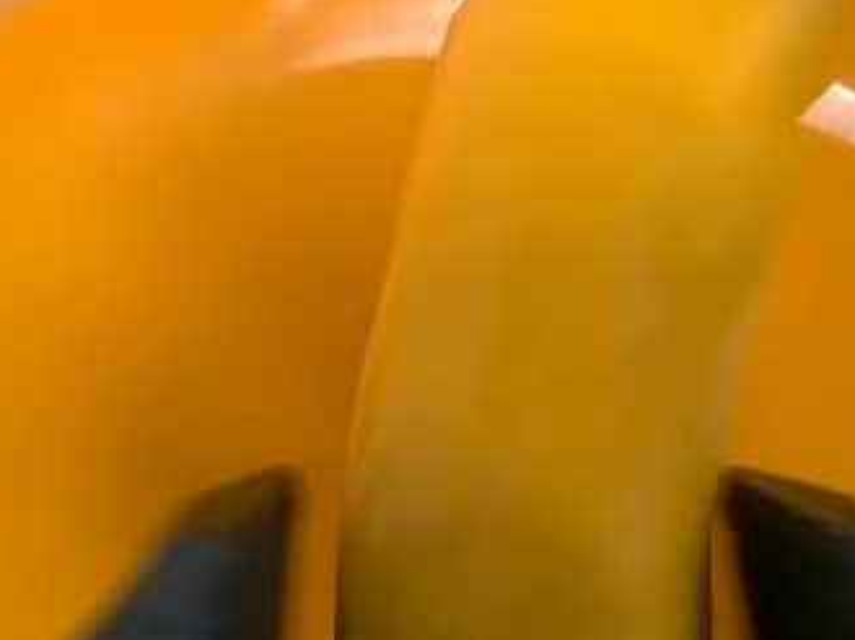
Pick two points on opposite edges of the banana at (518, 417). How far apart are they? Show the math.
Physical size: about 3.2 cm
Edge pixels: (361, 398), (720, 443)
Apparent size = sqrt((720 - 361)^2 + (443 - 398)^2) = 362 px
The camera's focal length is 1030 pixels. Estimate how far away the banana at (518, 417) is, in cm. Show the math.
Depth = focal length * physical size / apparent size = 1030 * 3.2 / 362 = 9.1 cm
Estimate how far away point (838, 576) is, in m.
0.077
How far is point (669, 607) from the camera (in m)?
0.085
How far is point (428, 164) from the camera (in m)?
0.092
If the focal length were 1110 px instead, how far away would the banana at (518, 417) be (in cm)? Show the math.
Depth = focal length * physical size / apparent size = 1110 * 3.2 / 362 = 9.8 cm
